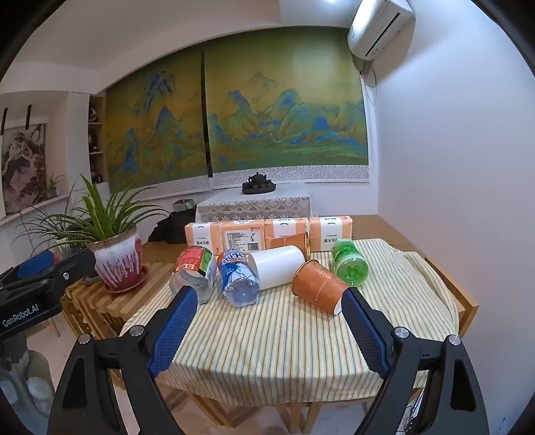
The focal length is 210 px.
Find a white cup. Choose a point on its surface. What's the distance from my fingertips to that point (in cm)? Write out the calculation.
Where the fingertips would meet: pixel (270, 288), depth ≈ 12.9 cm
White cup: pixel (276, 266), depth ≈ 37.0 cm
Ahead = object depth − fingertip depth = 37.0 − 12.9 = 24.1 cm
Right of the fingertips ≈ 1.2 cm
Down from the fingertips ≈ 2.6 cm
Distance = √(ahead² + right² + down²) = √(24.1² + 1.2² + 2.6²) = 24.3 cm
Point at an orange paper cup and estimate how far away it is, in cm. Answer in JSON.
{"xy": [314, 283], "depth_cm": 31.1}
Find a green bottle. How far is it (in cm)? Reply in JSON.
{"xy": [350, 268], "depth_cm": 35.5}
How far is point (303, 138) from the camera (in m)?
1.67
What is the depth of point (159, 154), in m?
1.83
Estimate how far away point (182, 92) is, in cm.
157.9
